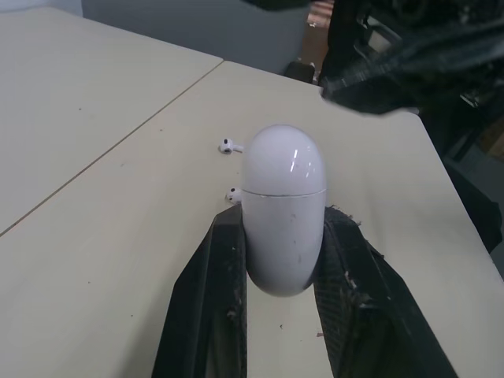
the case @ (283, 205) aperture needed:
0.8 inches
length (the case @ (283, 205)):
1.6 inches
